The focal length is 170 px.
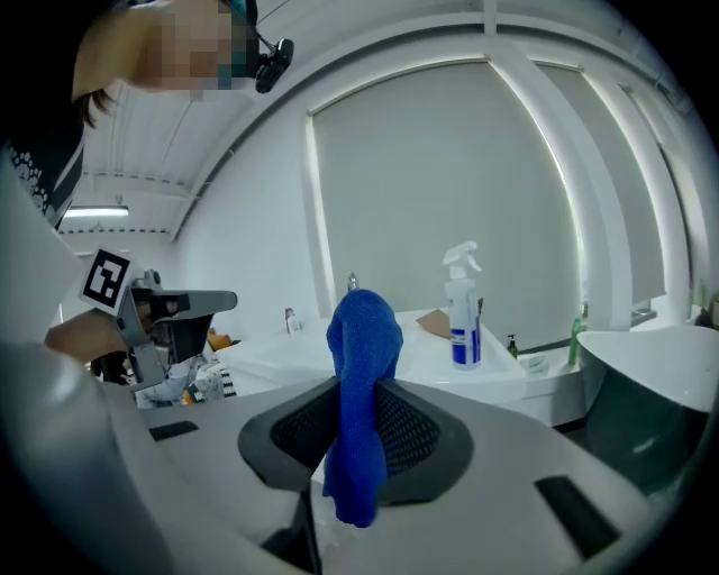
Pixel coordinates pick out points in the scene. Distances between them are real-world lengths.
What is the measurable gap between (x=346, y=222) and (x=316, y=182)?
1.385ft

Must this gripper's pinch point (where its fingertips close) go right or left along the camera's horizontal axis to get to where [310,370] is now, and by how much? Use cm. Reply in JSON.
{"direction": "left", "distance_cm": 10.5}

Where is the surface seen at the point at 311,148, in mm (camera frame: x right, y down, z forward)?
(-365, -1136, 1054)

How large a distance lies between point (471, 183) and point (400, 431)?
1.098 m

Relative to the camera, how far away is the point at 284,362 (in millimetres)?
474

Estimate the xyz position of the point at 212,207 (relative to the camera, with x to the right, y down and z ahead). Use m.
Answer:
(-1.748, -1.051, 1.527)

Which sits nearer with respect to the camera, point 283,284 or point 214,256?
point 283,284

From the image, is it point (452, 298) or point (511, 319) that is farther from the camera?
point (511, 319)

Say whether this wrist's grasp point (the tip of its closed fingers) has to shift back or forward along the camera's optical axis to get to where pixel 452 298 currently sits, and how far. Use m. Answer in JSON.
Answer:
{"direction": "forward", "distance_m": 0.201}

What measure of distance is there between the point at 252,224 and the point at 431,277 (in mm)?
1379

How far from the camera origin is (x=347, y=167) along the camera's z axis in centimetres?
98.5

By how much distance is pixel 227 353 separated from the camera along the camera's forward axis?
578mm

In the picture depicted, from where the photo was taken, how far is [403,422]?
0.067 meters

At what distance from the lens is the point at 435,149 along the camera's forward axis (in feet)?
2.492

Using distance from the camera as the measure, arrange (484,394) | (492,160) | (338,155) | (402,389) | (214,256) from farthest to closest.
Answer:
(214,256), (338,155), (492,160), (484,394), (402,389)

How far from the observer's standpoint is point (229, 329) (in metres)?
1.462

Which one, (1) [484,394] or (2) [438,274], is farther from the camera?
(2) [438,274]

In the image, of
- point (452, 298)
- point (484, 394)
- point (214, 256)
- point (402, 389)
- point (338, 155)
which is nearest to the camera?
point (402, 389)

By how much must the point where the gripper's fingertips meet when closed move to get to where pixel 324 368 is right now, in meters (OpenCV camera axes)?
(-0.072, 0.115, 0.257)

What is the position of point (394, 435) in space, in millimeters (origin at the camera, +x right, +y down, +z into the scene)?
(19, 72, 72)

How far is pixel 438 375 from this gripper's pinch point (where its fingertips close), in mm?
248

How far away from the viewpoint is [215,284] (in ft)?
5.030

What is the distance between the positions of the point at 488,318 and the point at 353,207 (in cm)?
101.5

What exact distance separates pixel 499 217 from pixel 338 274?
98.9cm

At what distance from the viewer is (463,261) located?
287 mm

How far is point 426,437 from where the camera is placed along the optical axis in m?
0.053

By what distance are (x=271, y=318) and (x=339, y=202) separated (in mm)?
942
